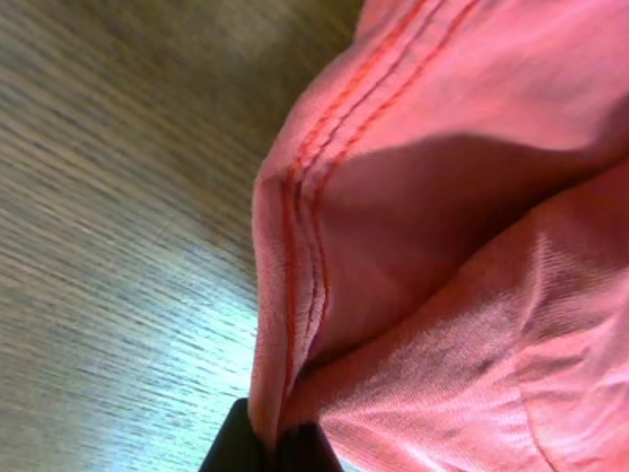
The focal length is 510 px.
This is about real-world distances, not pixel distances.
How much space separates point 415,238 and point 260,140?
0.138 feet

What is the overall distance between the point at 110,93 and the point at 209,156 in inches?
0.78

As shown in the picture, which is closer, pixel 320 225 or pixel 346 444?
pixel 320 225

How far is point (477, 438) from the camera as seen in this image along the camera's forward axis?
0.482ft

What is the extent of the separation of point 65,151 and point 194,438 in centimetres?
8.5

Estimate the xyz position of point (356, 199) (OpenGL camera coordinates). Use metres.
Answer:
(0.008, 0.007, -0.104)

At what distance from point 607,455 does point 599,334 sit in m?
0.066

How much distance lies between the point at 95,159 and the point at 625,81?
0.103 m

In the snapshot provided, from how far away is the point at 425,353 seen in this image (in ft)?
0.394

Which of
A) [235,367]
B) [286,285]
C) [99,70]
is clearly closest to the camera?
[99,70]

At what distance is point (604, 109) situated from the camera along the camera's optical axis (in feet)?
0.358

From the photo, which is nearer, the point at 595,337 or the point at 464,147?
the point at 464,147

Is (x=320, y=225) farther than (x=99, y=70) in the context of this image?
Yes

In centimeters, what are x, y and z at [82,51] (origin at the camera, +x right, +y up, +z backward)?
(-3.6, 2.9, -7.7)

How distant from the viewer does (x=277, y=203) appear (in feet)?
0.318

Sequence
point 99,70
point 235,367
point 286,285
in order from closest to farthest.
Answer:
point 99,70
point 286,285
point 235,367

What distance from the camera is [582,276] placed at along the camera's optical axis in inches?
4.89

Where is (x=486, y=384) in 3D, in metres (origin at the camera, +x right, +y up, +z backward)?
(0.044, -0.038, -0.133)

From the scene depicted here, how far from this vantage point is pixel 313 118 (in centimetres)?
9.0

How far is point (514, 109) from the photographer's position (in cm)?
10.4

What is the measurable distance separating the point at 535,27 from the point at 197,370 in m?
0.100

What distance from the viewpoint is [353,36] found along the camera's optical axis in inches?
3.43

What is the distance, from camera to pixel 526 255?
116mm
